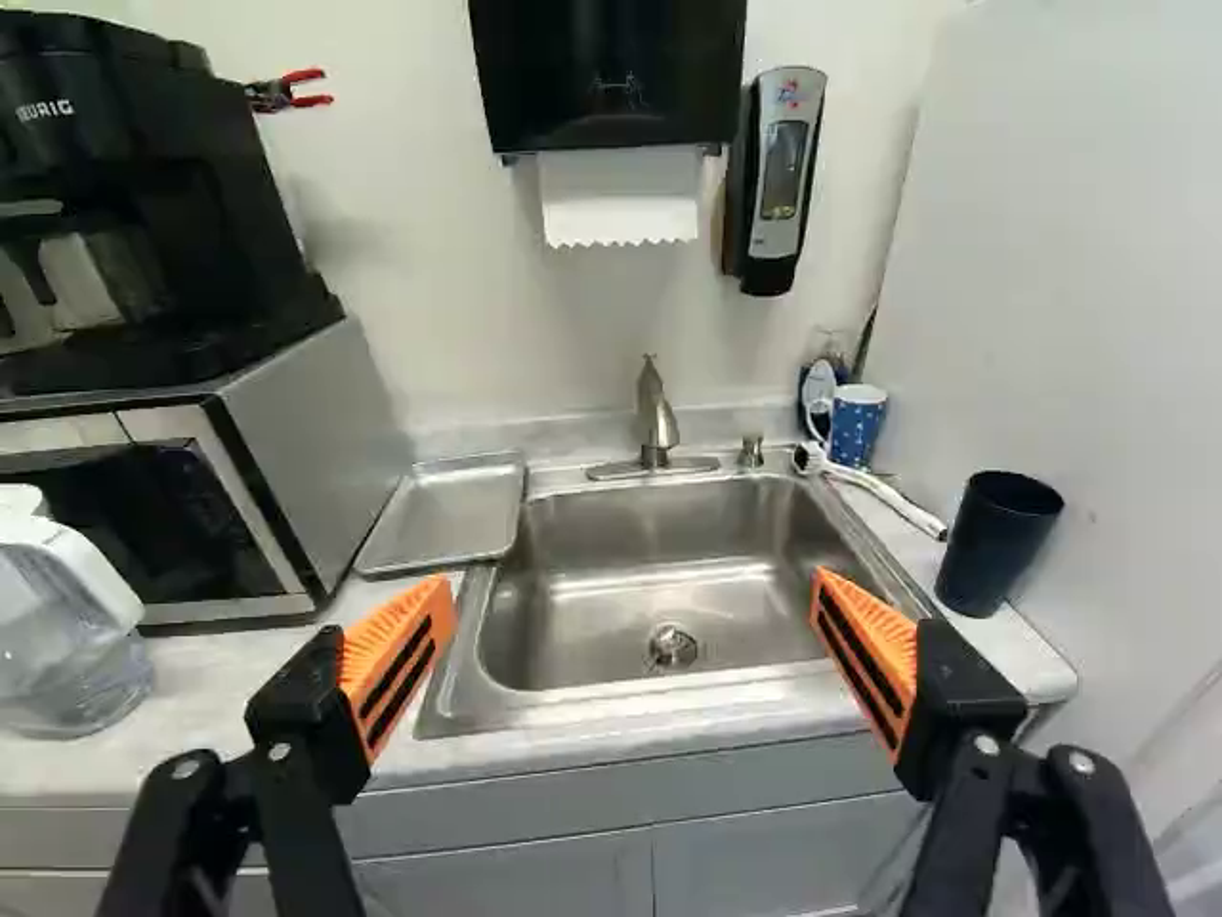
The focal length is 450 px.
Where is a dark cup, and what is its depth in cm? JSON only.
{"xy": [1007, 511], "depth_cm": 46.7}
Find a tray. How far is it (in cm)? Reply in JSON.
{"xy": [451, 511], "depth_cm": 80.2}
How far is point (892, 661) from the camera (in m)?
0.125
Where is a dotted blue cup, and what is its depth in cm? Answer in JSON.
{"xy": [860, 405], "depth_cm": 76.4}
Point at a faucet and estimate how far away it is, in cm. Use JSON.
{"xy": [655, 415], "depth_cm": 79.0}
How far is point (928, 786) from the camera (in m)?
0.111
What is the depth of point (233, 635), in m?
0.590
